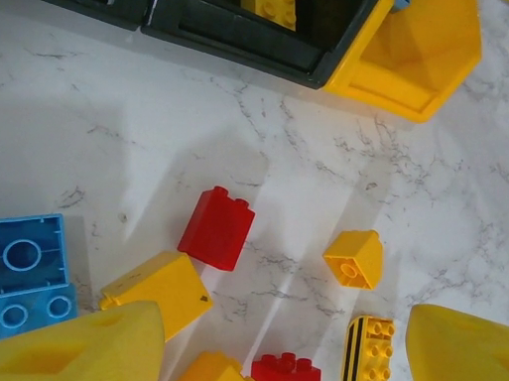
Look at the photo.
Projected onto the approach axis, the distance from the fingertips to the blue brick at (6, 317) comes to 0.041 meters.
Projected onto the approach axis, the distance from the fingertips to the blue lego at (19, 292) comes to 0.046 meters.
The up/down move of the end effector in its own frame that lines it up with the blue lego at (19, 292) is 0.035 meters down.
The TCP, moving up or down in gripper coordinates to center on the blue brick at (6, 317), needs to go 0.044 meters down.
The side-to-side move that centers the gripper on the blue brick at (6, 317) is 0.112 meters to the left.
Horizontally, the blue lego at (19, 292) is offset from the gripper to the left.
